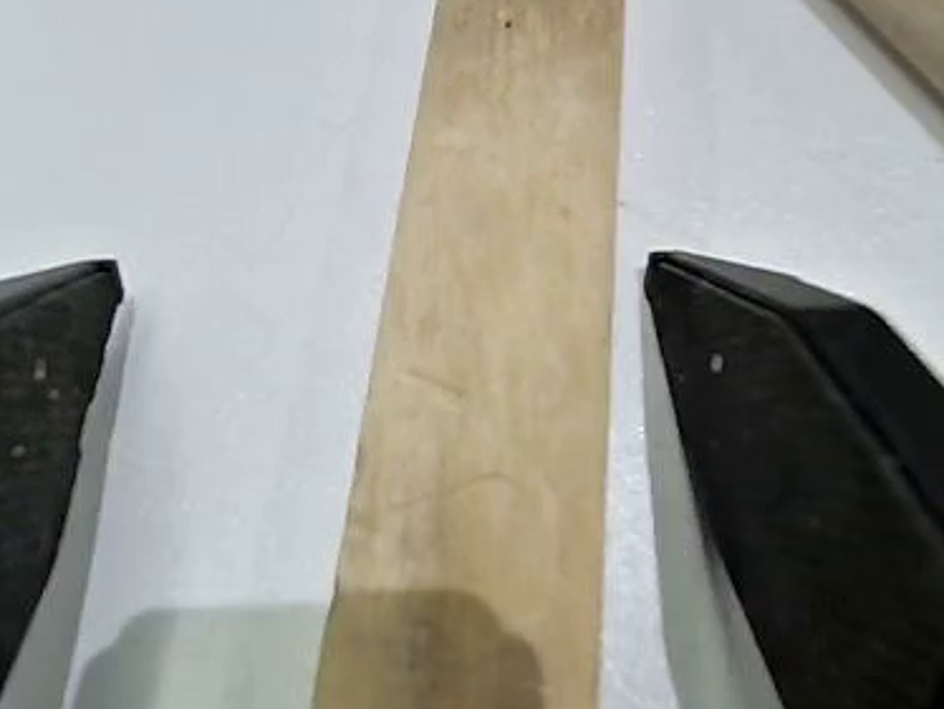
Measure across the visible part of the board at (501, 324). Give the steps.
Actual span ≈ 2.5 cm
Endpoints: (382, 318), (609, 331)
Span in pixels = sqrt((609 - 382)^2 + (331 - 318)^2) = 227 px
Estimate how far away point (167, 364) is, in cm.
10.1
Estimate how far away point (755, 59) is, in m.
0.115
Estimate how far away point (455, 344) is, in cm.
8.3
